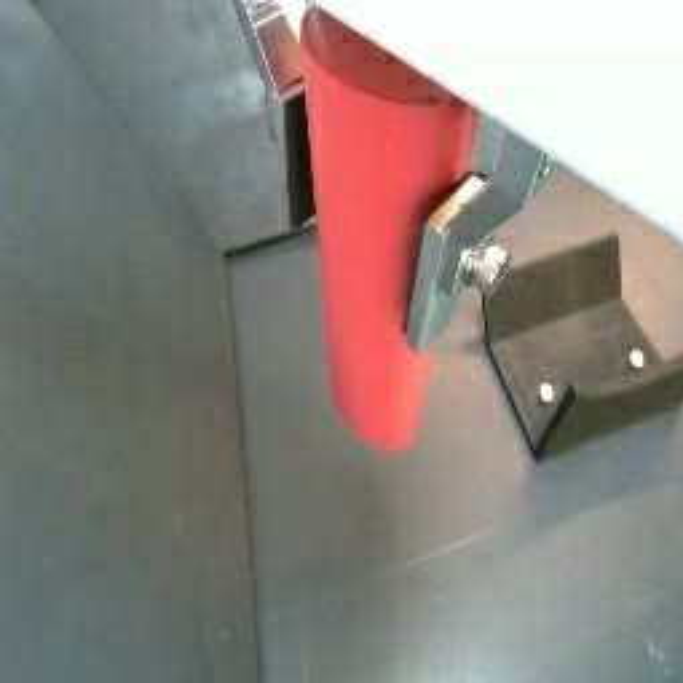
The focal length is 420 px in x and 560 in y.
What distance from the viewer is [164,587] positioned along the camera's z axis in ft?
0.755

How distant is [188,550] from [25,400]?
10.9 cm

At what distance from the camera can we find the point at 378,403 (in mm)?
199

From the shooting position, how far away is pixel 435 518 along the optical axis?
0.290 metres

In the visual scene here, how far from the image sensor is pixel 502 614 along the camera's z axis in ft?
0.854

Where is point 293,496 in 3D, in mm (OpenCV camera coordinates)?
(-35, 85, 303)

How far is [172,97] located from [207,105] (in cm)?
3.2

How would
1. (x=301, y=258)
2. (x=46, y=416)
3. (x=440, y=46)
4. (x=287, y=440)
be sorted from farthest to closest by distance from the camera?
1. (x=301, y=258)
2. (x=287, y=440)
3. (x=46, y=416)
4. (x=440, y=46)

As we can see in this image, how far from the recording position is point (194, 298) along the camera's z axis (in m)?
0.348

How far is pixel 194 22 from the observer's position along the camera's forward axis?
0.376 meters

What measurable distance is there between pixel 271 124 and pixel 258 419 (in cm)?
21.7

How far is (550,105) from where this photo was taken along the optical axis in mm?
68

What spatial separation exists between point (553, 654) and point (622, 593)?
0.182 ft

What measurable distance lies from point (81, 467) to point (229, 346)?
145mm

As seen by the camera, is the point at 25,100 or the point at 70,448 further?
the point at 25,100

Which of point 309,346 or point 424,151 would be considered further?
point 309,346

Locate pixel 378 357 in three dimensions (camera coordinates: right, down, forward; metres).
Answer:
(0.015, 0.005, 0.174)

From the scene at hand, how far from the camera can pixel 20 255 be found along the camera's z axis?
252 millimetres

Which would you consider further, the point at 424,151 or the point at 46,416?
the point at 46,416

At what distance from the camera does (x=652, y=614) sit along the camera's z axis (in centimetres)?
25.5

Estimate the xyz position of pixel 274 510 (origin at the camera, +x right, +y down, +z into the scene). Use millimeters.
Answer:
(-48, 91, 300)

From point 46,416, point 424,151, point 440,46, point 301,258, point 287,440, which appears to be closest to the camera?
point 440,46

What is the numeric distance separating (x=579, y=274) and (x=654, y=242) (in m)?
0.104
